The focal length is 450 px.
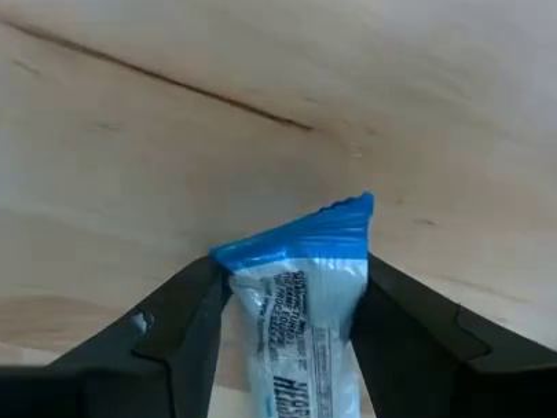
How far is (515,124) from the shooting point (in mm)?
96

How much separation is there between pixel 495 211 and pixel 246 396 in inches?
3.60

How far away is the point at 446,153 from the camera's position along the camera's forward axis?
9.9cm

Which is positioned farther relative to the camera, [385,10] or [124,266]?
[124,266]

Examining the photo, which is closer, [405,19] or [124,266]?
[405,19]

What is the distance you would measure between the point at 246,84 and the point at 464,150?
49 millimetres

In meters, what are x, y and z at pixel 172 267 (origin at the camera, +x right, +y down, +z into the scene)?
(-0.026, 0.015, 0.110)

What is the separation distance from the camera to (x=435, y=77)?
8.9 cm

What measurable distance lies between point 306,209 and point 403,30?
42 mm

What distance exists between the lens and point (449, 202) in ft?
0.35

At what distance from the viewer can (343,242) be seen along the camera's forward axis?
0.287ft

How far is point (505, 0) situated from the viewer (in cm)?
8.2

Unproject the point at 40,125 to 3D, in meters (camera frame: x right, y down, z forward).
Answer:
(-0.048, -0.017, 0.087)

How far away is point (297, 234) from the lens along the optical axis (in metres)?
0.09

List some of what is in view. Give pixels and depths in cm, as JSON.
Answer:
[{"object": "blue-and-white candy bar", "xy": [296, 327], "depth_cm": 9.4}]

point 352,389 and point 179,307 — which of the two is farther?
point 352,389

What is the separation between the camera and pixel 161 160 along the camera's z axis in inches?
3.70
